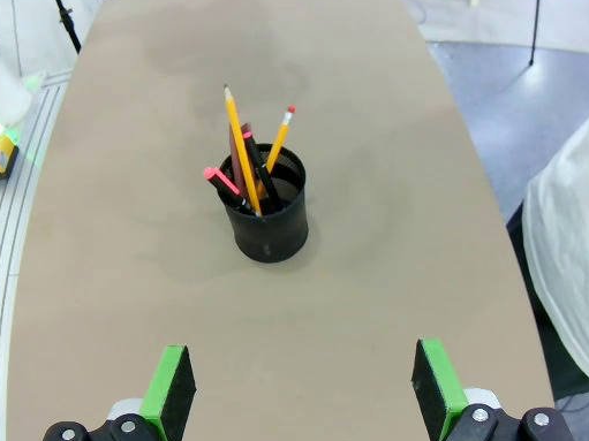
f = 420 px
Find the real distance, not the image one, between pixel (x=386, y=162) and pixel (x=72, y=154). 433 millimetres
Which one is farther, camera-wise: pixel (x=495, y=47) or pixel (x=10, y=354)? pixel (x=495, y=47)
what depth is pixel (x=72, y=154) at 538 millimetres
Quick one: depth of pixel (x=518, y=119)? 1790 millimetres
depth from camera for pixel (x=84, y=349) 401 millimetres
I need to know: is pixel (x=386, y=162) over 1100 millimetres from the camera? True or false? false
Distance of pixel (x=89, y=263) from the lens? 453 millimetres
